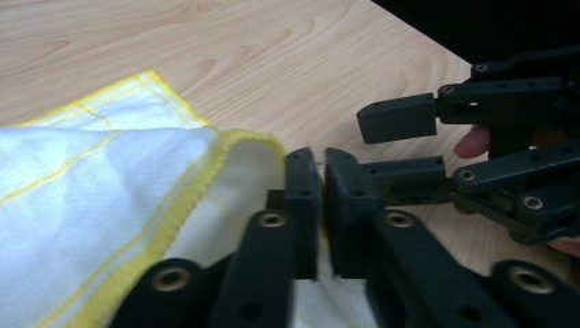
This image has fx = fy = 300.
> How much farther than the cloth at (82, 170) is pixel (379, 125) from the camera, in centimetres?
approximately 3.1 cm
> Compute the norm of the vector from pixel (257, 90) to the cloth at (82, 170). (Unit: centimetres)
approximately 11.5 cm
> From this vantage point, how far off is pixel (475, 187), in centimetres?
approximately 11.1 cm
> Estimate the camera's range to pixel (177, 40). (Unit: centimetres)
approximately 21.8 cm
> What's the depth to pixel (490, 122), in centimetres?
approximately 14.5 cm
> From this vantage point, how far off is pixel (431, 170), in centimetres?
approximately 12.3 cm
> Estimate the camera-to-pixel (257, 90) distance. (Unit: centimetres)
approximately 20.6 cm
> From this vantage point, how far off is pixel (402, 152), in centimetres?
approximately 20.5 cm
